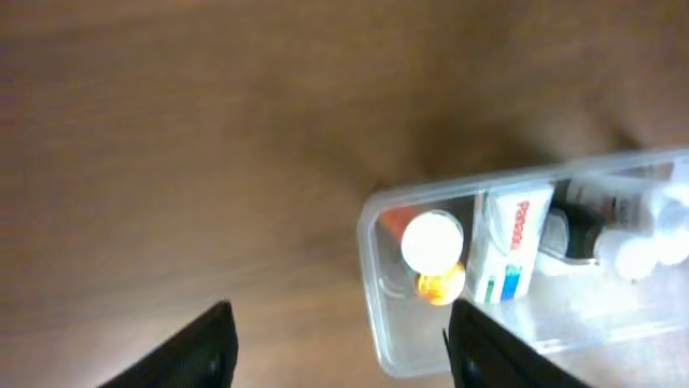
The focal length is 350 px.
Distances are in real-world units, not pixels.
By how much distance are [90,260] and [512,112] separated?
1.415 feet

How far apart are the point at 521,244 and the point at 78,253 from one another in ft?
1.335

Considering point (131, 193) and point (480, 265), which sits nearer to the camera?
point (480, 265)

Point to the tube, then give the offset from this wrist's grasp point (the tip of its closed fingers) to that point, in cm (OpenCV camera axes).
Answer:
[511,250], offset (13.8, 1.3, 19.3)

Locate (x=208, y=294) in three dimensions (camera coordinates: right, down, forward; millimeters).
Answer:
(-136, 99, 344)

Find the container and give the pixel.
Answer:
(389, 322)

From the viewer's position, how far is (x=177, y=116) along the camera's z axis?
0.323m

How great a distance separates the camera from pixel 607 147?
1.115 feet

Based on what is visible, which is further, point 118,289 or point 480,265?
point 118,289

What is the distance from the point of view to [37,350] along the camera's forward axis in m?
0.345

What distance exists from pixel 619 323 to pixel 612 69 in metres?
0.261

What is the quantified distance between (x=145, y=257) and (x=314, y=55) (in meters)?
0.252

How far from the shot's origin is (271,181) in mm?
333

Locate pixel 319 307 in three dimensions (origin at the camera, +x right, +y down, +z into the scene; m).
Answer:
(-0.027, 0.113, 0.350)

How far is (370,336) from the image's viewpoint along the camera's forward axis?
14.00 inches

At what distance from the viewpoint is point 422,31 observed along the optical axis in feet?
1.054

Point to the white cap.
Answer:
(432, 241)

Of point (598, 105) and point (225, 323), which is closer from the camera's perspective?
point (225, 323)

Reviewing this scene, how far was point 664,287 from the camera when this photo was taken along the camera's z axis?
36.2 centimetres

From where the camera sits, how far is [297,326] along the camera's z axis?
351 millimetres
